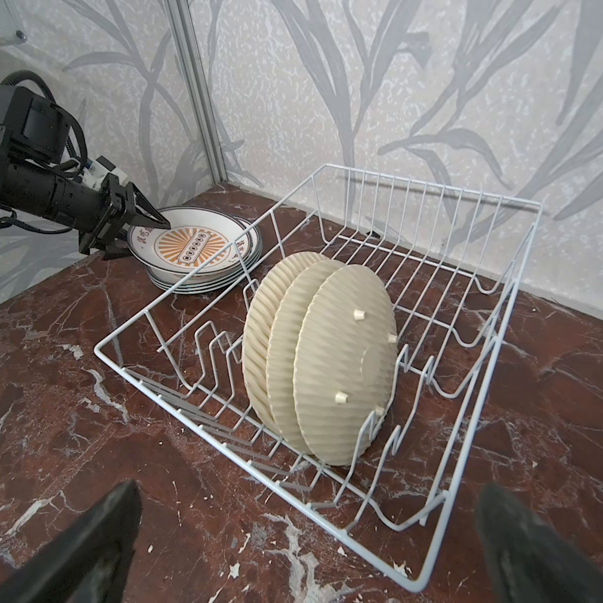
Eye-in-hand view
[request] Give the depth of the round woven plate near <280, 277> relative to the camera. [mm] Roughly is fine. Reply in plain English.
[reply] In this image, the depth of the round woven plate near <280, 277> is roughly 306 millimeters.
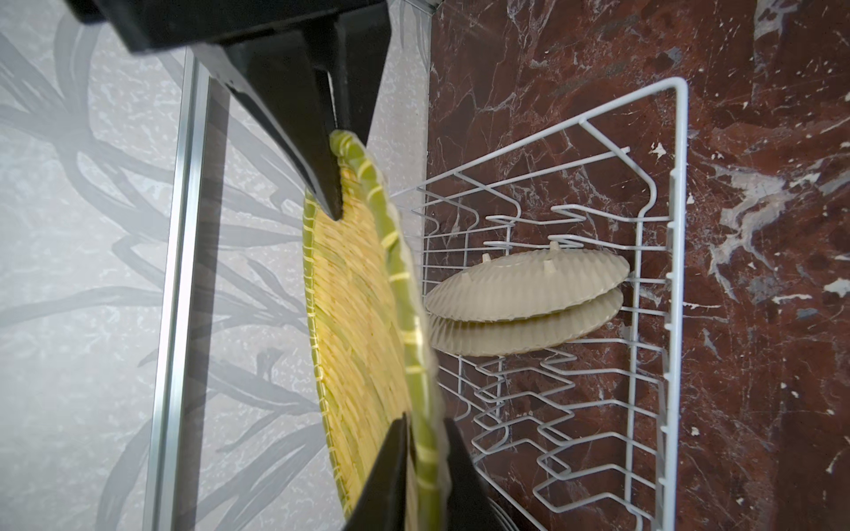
[request] Give the depth of the woven plate near <373, 355> relative to the camera. [mm] Roughly is fine. Reply in plain English.
[reply] In this image, the depth of the woven plate near <373, 355> is roughly 151 millimeters.
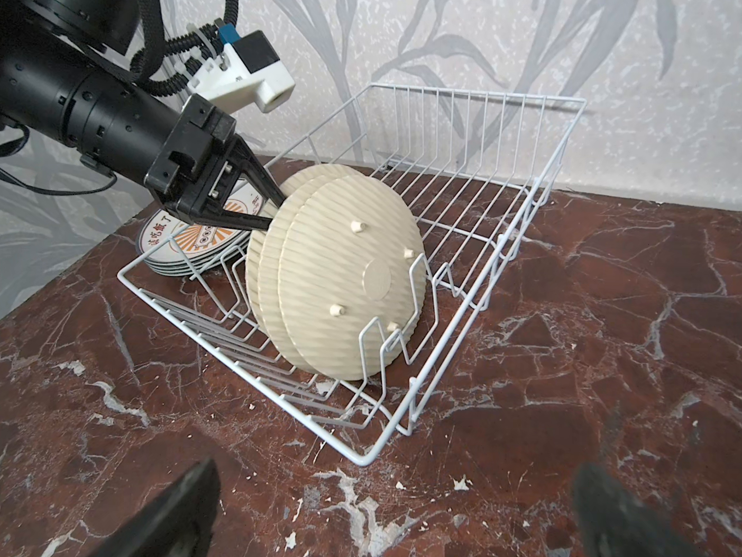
[request] Give the depth of the pale textured plate near <345, 267> relative to the camera. [mm] Roughly is fine. Reply in plain English.
[reply] In this image, the depth of the pale textured plate near <345, 267> is roughly 288 millimeters.
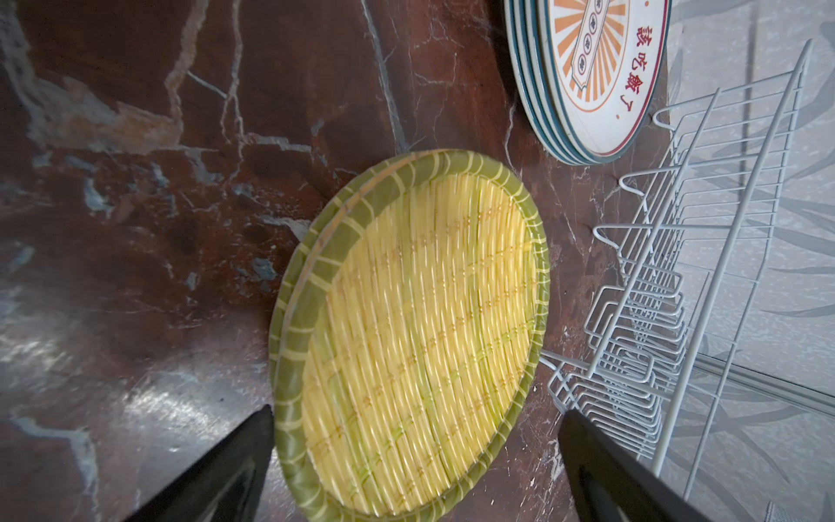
[request] Give the depth of the yellow woven round plate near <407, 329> relative to the camera. [mm] Roughly is fine. Reply in plain English.
[reply] In this image, the depth of the yellow woven round plate is roughly 151 millimeters.
